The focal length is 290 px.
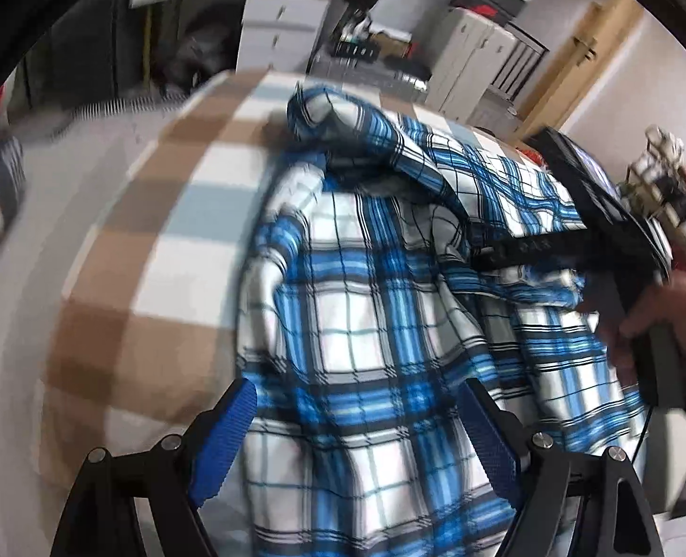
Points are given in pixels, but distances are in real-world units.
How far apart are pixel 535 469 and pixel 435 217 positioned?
232 mm

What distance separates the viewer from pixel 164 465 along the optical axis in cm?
5.9

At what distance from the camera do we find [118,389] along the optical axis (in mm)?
150

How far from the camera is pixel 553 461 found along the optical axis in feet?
0.176

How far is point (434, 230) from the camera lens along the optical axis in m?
0.253

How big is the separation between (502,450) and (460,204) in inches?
9.16

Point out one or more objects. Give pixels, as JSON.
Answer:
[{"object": "silver suitcase", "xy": [369, 72]}, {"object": "shoe rack", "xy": [678, 204]}, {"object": "bed stand white drawers", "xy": [280, 24]}, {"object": "wooden door", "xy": [574, 72]}, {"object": "white cabinet", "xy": [469, 67]}]

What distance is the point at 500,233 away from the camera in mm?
271

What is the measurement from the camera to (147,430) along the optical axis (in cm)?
14.4

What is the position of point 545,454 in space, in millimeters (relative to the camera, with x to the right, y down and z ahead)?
(59, 50, 58)

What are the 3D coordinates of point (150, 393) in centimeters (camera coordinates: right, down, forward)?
(-13.4, 7.5, 15.8)

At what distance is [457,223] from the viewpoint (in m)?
0.253

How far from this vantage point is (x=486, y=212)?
26.9 centimetres
